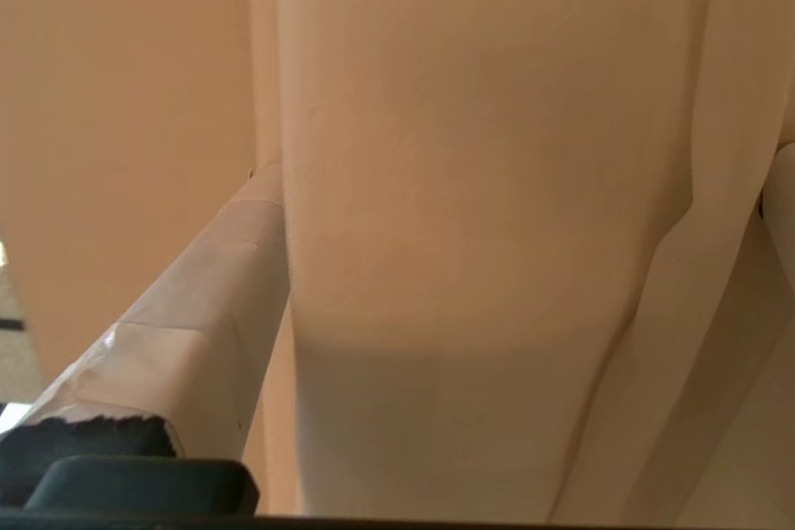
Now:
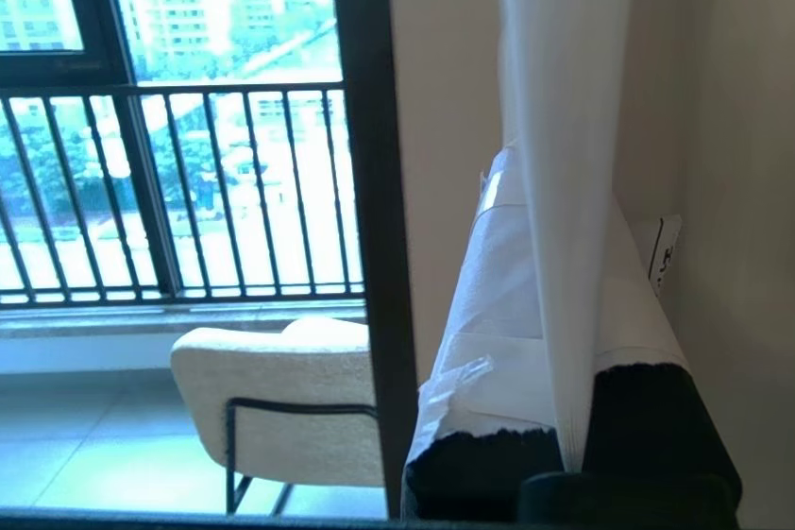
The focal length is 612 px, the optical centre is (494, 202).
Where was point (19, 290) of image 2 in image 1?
out of view
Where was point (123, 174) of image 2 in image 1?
out of view
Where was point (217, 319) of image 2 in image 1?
out of view
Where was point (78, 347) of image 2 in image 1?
out of view
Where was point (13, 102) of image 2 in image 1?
out of view
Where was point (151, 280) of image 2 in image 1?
out of view
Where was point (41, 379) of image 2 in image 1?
out of view
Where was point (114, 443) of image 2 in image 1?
out of view
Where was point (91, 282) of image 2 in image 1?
out of view
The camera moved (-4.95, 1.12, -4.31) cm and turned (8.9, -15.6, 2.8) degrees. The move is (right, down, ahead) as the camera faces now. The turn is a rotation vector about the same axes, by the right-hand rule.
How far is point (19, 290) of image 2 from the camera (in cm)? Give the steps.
Same point in image 1: out of view, so can't triangulate
Depth by eye ≈ 211.0 cm
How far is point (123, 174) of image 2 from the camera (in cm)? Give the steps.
Same point in image 1: out of view, so can't triangulate
Depth by eye ≈ 197.4 cm
